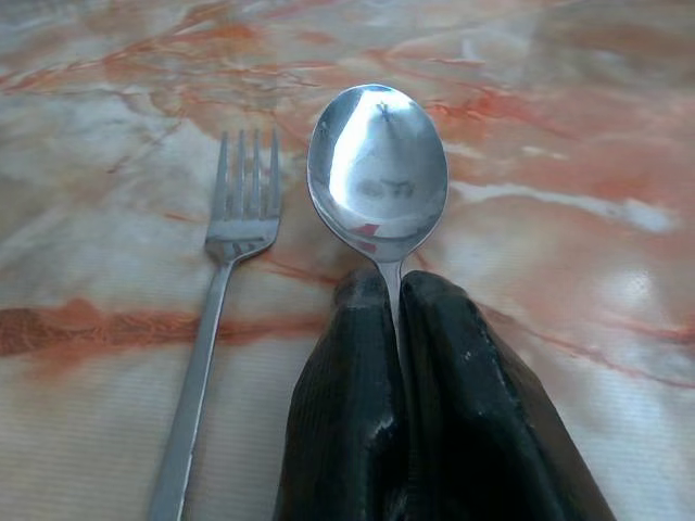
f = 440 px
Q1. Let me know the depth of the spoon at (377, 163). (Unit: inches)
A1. 5.0 in.

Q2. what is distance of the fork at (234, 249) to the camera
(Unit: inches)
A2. 5.4 in.

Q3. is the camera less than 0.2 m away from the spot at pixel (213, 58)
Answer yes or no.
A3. No.

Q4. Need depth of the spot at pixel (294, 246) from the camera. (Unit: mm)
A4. 138 mm.

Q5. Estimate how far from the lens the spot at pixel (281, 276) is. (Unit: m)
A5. 0.130 m.

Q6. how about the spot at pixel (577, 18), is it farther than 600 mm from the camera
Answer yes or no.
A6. No.

